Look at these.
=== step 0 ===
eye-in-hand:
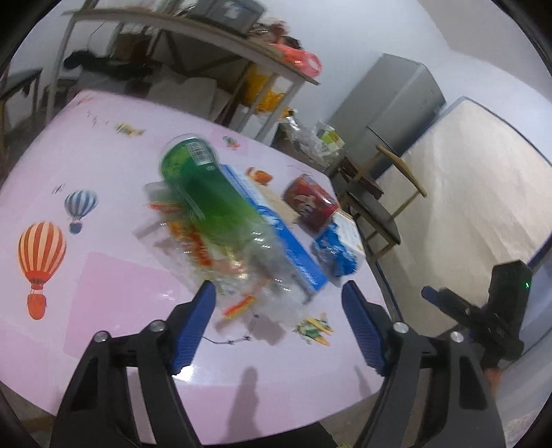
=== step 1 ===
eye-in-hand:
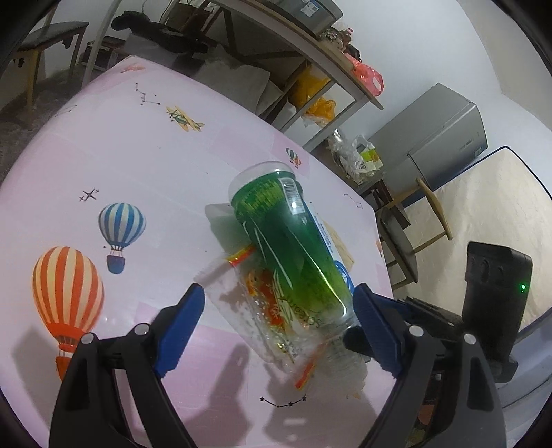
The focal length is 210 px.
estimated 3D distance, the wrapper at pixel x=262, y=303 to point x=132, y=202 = 5.8 inches
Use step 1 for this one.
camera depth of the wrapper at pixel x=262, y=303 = 6.9 inches
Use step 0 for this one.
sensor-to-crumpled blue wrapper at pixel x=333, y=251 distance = 12.7 inches
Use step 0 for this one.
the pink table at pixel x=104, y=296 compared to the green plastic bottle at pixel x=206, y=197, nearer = the pink table
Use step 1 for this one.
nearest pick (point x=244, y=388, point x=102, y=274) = point x=102, y=274
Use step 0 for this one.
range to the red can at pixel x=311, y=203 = 14.1 inches
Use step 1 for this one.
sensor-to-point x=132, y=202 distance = 6.1 inches
